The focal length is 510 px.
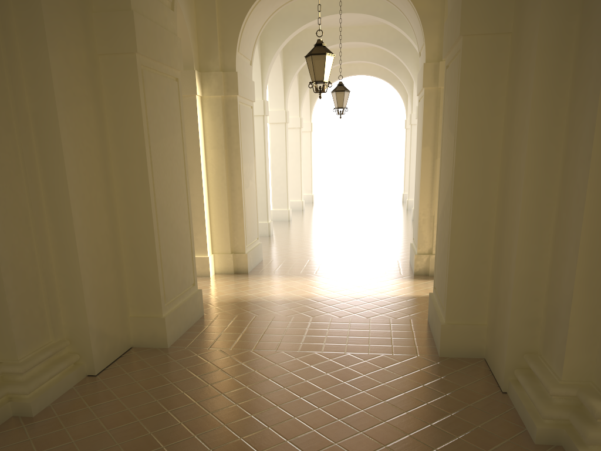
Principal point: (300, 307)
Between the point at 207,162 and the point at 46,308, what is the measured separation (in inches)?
228

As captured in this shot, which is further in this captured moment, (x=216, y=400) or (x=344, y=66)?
(x=344, y=66)

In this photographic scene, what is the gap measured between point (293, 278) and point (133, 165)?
482cm

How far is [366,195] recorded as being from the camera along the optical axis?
30785 millimetres

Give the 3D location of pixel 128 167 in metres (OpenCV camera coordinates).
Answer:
(-2.09, -1.70, 6.25)

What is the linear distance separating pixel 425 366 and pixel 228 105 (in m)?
6.91

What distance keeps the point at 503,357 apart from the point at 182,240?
15.0 feet

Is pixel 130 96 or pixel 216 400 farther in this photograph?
pixel 130 96

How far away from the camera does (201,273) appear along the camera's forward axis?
1081 centimetres

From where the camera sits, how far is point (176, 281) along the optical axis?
7186mm

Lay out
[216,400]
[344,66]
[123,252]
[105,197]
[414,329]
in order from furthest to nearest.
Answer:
[344,66], [414,329], [123,252], [105,197], [216,400]

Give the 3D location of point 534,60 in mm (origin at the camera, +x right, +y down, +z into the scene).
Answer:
(2038, -2144, 4468)

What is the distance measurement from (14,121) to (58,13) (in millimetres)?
1192

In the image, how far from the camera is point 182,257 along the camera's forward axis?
7390mm

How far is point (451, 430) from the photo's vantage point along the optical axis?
183 inches

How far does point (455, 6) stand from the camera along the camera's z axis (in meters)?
5.68

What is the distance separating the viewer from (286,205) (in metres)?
19.6

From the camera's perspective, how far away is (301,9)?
1424 cm

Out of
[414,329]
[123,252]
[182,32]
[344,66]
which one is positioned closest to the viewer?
[123,252]

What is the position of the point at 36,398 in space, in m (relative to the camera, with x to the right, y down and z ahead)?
(-2.63, 0.90, 5.11)

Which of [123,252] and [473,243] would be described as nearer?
[473,243]

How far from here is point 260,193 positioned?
15804 millimetres

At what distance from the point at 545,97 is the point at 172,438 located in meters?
4.48
